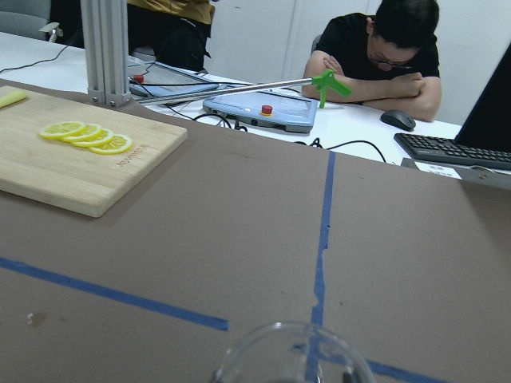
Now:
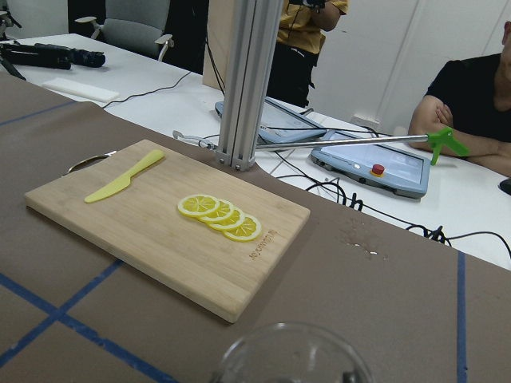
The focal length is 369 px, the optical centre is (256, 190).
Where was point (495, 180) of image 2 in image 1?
[377, 115]
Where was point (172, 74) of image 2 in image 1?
[52, 49]
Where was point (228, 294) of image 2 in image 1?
[90, 192]
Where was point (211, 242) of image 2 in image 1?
[75, 157]
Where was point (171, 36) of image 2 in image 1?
[57, 24]
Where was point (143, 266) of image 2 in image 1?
out of view
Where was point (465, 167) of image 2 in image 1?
[352, 107]
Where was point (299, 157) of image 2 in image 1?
[193, 110]
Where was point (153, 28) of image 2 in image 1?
[37, 17]
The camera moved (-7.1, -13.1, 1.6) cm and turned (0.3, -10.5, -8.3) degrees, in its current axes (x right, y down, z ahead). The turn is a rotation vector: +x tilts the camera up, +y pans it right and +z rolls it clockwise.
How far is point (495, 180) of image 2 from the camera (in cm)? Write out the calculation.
Match in image 1: (377, 115)
Lens distortion: small
With the camera's turn undone = (377, 115) rotated by (-0.3, 10.5, 8.3) degrees = (468, 136)
Shift in y = 136 − 180 = -44 px
Pixels from centre = 136 − 190 = -54 px
Depth = (focal length × move down − pixels from centre × move ahead) ÷ shift = (369 × (-13.1) − (-54) × 1.6) ÷ (-44) = (-4833.9 − (-86.4)) ÷ (-44) = -4747.5 ÷ (-44) = 107.9 cm
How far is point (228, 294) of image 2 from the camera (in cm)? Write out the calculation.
Match in image 1: (90, 192)
Lens distortion: small
With the camera's turn undone = (90, 192) rotated by (-0.3, 10.5, 8.3) degrees = (167, 176)
Shift in y = 176 − 294 = -118 px
Pixels from centre = 176 − 190 = -14 px
Depth = (focal length × move down − pixels from centre × move ahead) ÷ shift = (369 × (-13.1) − (-14) × 1.6) ÷ (-118) = (-4833.9 − (-22.4)) ÷ (-118) = -4811.5 ÷ (-118) = 40.8 cm
